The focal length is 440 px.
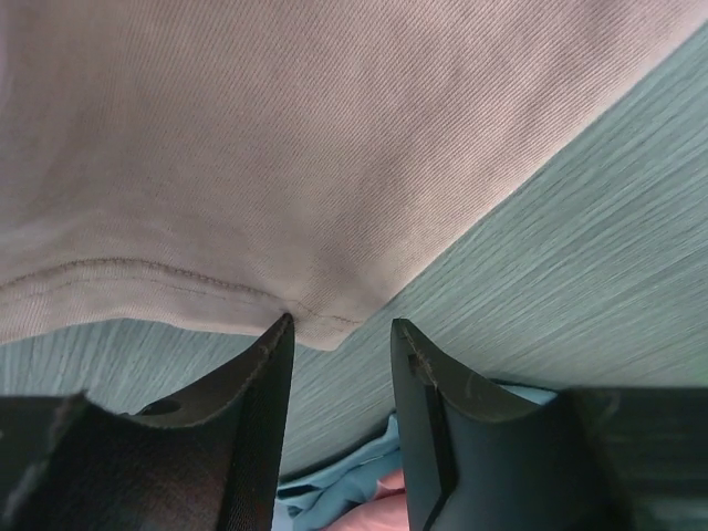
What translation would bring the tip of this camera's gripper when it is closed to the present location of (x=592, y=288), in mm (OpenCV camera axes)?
(90, -11, 8)

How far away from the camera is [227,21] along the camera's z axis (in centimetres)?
7.1

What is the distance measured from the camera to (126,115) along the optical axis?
0.08m

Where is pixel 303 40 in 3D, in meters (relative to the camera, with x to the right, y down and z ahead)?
(-0.009, -0.040, 0.075)

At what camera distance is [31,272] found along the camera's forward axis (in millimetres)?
107

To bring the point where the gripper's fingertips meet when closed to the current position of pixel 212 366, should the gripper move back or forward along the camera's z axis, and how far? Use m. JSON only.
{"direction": "forward", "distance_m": 0.027}

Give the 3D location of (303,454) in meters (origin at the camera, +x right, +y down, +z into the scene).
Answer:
(-0.034, 0.123, 0.286)

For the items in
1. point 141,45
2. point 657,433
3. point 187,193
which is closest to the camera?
point 657,433

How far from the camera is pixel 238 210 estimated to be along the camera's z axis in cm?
10.6

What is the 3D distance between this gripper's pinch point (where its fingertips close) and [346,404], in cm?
9.1

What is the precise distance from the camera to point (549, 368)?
215mm

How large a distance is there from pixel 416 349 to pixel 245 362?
0.04 metres

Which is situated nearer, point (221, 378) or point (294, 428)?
point (221, 378)

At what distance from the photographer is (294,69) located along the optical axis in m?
0.08

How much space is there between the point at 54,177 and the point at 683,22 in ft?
0.41

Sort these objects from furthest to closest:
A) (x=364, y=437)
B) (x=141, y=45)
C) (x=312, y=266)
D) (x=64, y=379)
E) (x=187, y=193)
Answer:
1. (x=364, y=437)
2. (x=64, y=379)
3. (x=312, y=266)
4. (x=187, y=193)
5. (x=141, y=45)

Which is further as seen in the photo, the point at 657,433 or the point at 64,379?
the point at 64,379

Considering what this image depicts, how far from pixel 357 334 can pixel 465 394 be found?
89mm

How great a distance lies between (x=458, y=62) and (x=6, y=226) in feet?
0.33

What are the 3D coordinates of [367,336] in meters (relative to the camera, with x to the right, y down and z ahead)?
(0.005, 0.027, 0.169)

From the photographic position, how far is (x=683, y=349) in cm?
21.4

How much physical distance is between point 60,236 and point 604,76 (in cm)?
12.4

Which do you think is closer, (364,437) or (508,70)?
(508,70)

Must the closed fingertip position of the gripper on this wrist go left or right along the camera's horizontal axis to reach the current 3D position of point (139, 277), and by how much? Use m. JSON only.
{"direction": "left", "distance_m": 0.056}

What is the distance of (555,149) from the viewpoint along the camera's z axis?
0.319 feet

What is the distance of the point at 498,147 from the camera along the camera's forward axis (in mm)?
96

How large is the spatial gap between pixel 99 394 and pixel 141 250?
0.11 metres
